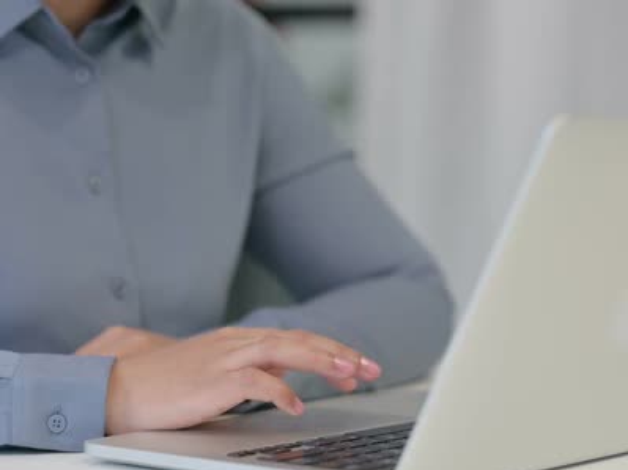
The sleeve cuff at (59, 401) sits 152 cm from the camera.
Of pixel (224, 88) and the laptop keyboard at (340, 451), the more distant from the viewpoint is pixel (224, 88).
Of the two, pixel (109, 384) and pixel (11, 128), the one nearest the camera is pixel (109, 384).
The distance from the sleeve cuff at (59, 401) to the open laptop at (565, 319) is 37 cm.
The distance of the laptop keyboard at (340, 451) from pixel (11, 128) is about 53 cm.
